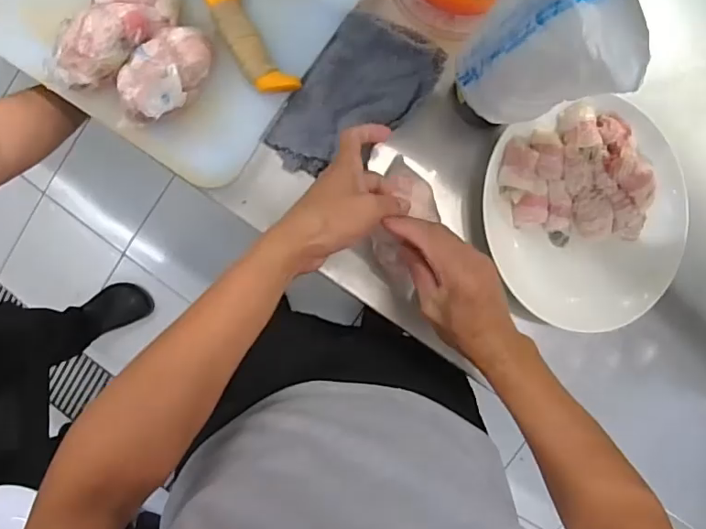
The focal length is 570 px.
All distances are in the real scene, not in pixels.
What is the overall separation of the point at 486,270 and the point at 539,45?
18.4 cm

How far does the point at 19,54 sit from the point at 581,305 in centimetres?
65.9

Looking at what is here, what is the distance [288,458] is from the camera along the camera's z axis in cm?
36.5

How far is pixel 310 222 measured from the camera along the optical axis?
432mm

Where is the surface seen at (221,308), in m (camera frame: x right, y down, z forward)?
(-0.094, 0.032, 0.397)

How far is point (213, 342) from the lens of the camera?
391mm

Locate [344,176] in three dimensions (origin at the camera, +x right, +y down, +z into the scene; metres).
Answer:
(-0.007, -0.072, 0.461)

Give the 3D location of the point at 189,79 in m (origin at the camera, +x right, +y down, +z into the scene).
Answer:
(-0.155, -0.180, 0.508)

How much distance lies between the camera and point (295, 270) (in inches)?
17.26

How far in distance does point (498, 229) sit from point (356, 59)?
0.754ft

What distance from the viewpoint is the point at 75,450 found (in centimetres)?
33.2

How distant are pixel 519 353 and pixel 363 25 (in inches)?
14.08

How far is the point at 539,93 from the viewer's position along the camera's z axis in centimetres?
38.1

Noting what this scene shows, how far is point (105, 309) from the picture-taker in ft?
4.306

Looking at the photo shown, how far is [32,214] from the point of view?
53.24 inches

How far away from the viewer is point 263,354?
0.730 metres
